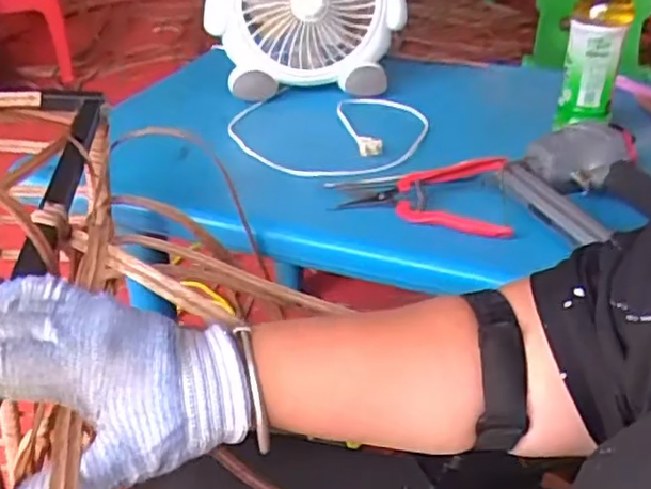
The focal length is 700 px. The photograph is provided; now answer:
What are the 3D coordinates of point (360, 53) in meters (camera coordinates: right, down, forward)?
(0.047, -0.257, 0.954)

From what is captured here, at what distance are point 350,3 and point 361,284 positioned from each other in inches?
17.27

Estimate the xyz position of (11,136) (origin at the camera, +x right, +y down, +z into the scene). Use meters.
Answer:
(-0.284, -0.098, 0.634)

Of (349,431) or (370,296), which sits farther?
(370,296)

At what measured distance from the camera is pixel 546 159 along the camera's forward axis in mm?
729

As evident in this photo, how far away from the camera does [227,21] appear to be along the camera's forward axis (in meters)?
0.93

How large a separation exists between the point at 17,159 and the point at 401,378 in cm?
47.0

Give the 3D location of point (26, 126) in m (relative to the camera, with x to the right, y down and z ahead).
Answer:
(-0.268, -0.106, 0.628)

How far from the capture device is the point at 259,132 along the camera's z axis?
0.92 meters

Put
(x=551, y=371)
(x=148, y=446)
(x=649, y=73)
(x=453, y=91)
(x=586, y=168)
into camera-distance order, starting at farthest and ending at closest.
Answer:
1. (x=649, y=73)
2. (x=453, y=91)
3. (x=586, y=168)
4. (x=551, y=371)
5. (x=148, y=446)

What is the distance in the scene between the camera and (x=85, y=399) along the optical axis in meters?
0.31

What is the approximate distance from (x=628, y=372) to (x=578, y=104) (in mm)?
590

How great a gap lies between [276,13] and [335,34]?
90 millimetres

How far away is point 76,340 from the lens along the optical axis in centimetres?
31.4

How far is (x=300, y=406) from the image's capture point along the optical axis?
1.148ft

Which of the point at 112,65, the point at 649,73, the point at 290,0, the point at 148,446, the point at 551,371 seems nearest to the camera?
the point at 148,446

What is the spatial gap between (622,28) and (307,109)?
41.1 centimetres

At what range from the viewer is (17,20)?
88.44 inches

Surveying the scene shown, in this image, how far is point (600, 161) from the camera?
2.410ft

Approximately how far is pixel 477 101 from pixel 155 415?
2.743 ft

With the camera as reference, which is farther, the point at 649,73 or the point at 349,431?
the point at 649,73

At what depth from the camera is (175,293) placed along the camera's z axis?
0.40 metres

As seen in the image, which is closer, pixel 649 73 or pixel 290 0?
pixel 290 0
